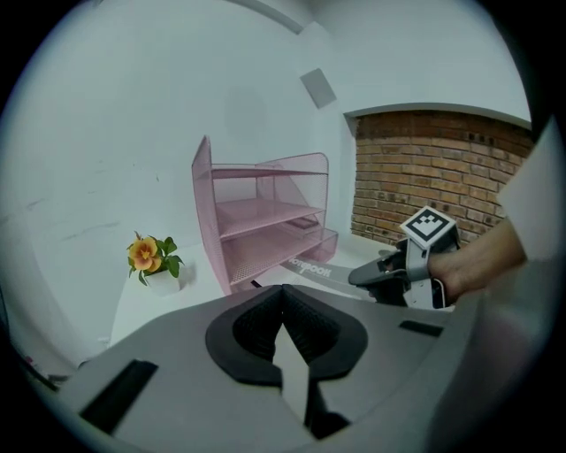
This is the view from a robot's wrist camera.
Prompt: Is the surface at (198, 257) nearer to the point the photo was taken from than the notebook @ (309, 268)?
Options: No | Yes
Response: No

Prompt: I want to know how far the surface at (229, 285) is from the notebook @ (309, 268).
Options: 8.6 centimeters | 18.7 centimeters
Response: 18.7 centimeters

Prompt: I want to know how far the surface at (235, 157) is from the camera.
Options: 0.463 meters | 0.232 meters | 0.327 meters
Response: 0.463 meters

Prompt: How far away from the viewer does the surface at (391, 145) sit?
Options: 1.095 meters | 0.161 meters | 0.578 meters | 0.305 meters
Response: 0.578 meters

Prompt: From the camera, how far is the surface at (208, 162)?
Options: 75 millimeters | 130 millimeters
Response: 130 millimeters

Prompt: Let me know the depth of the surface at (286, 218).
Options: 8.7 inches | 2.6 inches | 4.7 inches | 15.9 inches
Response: 8.7 inches

